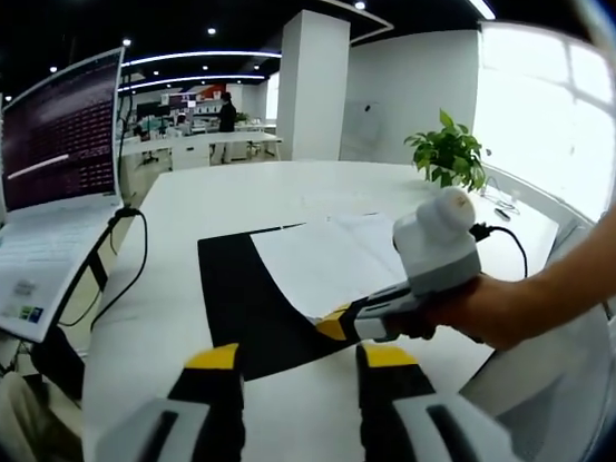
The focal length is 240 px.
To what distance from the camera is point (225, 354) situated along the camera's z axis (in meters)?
0.091

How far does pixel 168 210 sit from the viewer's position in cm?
56.4

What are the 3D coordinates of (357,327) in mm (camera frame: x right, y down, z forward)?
(46, 90, 203)

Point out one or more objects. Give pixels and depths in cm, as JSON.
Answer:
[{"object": "black cover", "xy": [236, 307], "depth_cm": 30.0}]

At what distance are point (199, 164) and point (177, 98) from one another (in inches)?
122.71

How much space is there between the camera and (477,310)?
0.135 m

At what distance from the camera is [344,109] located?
354.3 cm

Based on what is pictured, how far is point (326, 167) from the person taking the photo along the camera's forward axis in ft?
3.774

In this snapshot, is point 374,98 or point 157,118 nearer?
point 374,98

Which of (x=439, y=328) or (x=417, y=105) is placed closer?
(x=439, y=328)

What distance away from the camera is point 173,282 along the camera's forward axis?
32.7 cm

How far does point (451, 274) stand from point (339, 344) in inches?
6.54

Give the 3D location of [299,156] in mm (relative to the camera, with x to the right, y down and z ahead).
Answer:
(-111, -970, 2940)

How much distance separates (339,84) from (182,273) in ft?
10.398

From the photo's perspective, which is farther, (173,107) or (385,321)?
(173,107)

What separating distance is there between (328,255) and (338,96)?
3018 millimetres

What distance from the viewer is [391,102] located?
286.7cm

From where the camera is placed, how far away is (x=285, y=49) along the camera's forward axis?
254.7cm
